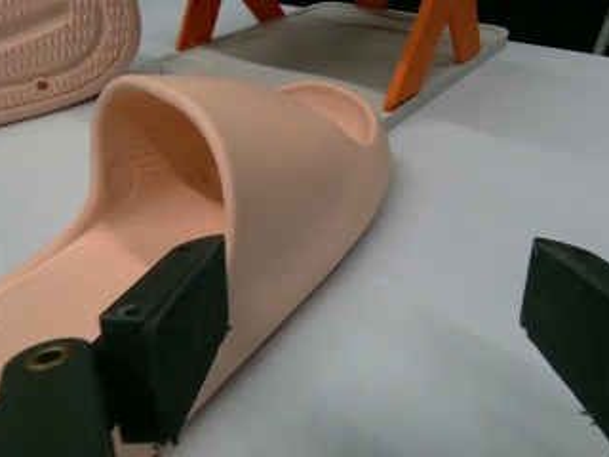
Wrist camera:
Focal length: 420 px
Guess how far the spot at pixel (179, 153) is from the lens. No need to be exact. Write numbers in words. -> Two hundred five millimetres.
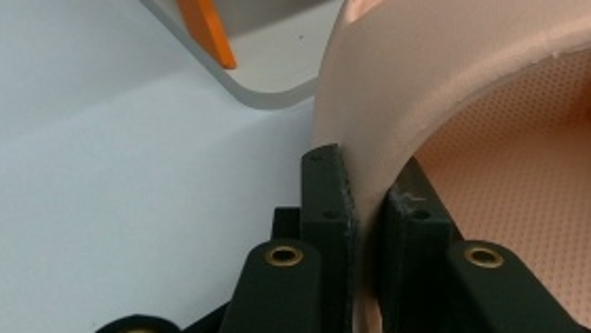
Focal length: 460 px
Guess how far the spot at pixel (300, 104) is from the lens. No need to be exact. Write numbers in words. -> Two hundred forty-two millimetres.
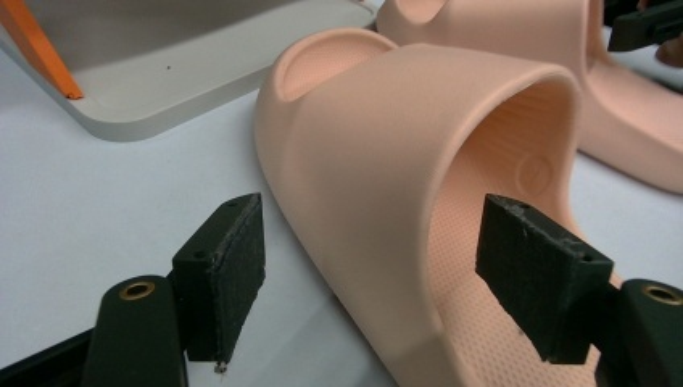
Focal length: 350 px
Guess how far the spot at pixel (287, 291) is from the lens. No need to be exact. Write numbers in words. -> One hundred thirty-six millimetres.
